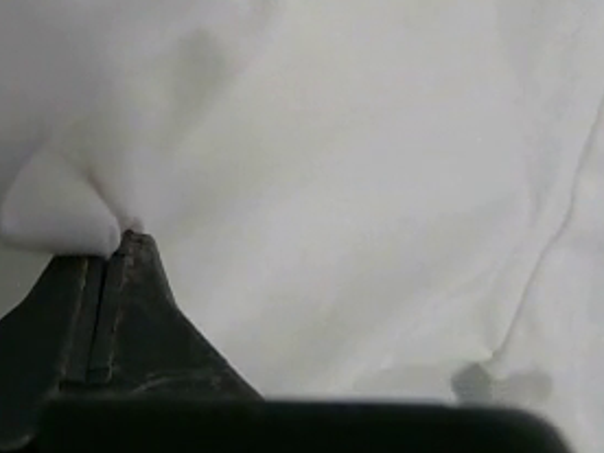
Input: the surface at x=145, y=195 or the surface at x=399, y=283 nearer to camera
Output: the surface at x=145, y=195
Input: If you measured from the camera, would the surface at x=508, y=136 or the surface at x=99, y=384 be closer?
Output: the surface at x=99, y=384
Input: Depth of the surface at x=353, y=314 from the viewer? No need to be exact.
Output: ~8 inches
